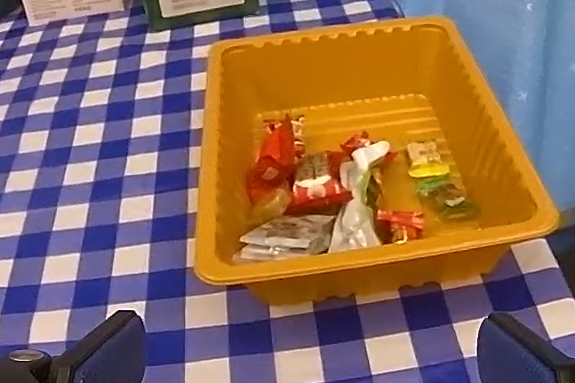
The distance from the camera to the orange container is fifty-eight centimetres.
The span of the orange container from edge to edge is twenty-one centimetres.
